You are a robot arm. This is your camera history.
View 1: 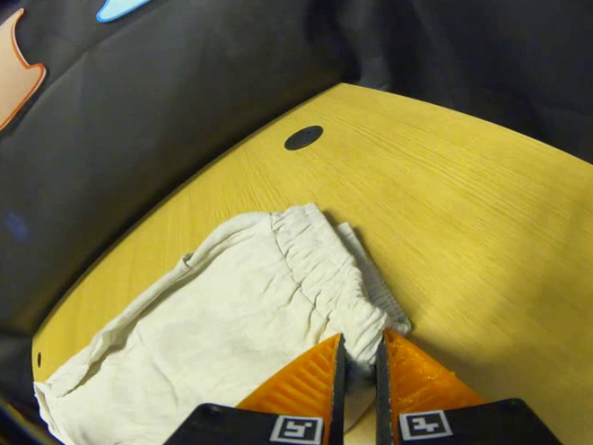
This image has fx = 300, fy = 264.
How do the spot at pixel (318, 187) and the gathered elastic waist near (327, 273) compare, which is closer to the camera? Between the spot at pixel (318, 187) and the gathered elastic waist near (327, 273), the one that comes first in depth is the gathered elastic waist near (327, 273).
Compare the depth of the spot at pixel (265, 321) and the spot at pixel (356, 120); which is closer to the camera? Comparing the spot at pixel (265, 321) and the spot at pixel (356, 120), the smaller distance from the camera belongs to the spot at pixel (265, 321).
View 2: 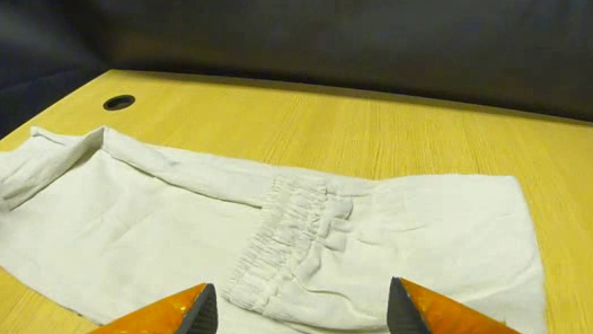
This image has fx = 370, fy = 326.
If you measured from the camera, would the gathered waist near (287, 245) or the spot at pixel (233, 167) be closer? The gathered waist near (287, 245) and the spot at pixel (233, 167) differ in depth, and the closer of them is the gathered waist near (287, 245).
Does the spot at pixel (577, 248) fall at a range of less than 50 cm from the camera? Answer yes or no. Yes
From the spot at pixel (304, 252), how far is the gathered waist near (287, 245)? Taking depth into account, the spot at pixel (304, 252) and the gathered waist near (287, 245) are 1.5 cm apart.
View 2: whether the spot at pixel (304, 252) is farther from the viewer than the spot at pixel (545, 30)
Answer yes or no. No
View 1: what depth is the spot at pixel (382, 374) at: The distance between the camera and the spot at pixel (382, 374) comes out to 9.2 cm.
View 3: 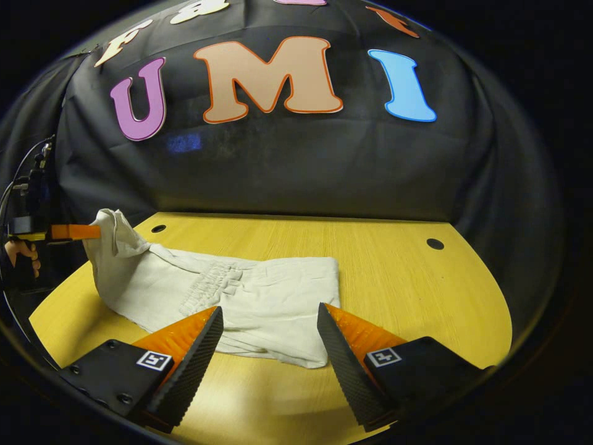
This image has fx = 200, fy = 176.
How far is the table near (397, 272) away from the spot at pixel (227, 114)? Measured in 3D, the distance from the table near (397, 272) to the spot at pixel (227, 114) is 58.7 cm.
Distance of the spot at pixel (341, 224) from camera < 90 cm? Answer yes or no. Yes
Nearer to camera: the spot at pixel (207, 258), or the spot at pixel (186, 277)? In the comparison between the spot at pixel (207, 258) and the spot at pixel (186, 277), the closer to the camera is the spot at pixel (186, 277).
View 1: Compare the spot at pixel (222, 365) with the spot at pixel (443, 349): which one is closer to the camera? Of the spot at pixel (222, 365) and the spot at pixel (443, 349), nearest the camera position is the spot at pixel (443, 349).
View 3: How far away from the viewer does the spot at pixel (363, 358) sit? The spot at pixel (363, 358) has a depth from the camera of 7.4 cm.
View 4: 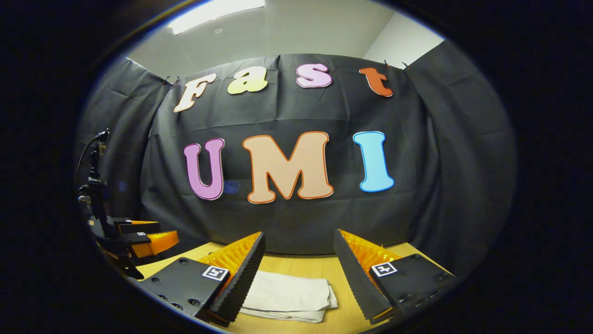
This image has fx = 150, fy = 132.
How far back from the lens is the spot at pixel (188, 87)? The spot at pixel (188, 87) has a depth from the camera of 57.4 cm.
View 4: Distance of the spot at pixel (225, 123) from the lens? Relative to the camera, the spot at pixel (225, 123) sits at a depth of 59.5 cm.
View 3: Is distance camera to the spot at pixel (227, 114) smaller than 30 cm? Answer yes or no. No
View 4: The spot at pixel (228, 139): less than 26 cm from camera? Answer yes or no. No
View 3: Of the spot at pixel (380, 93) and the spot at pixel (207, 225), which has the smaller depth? Comparing the spot at pixel (380, 93) and the spot at pixel (207, 225), the smaller distance from the camera belongs to the spot at pixel (380, 93).
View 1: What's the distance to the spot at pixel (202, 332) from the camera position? Seen from the camera, the spot at pixel (202, 332) lies at a depth of 19.7 cm.
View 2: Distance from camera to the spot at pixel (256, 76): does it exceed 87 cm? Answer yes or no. No
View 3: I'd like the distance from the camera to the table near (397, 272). Measured from the camera, the table near (397, 272) is 37.6 cm away.
